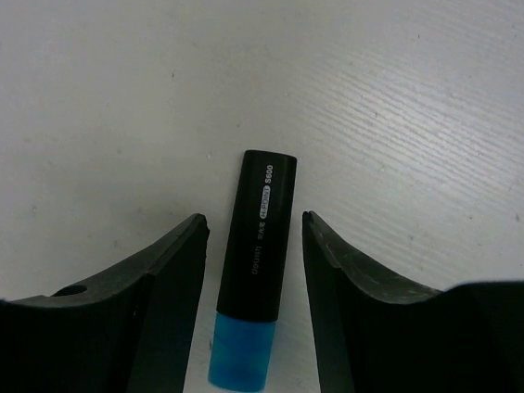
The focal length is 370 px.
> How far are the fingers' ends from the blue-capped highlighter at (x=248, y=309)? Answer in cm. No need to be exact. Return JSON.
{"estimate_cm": 4}
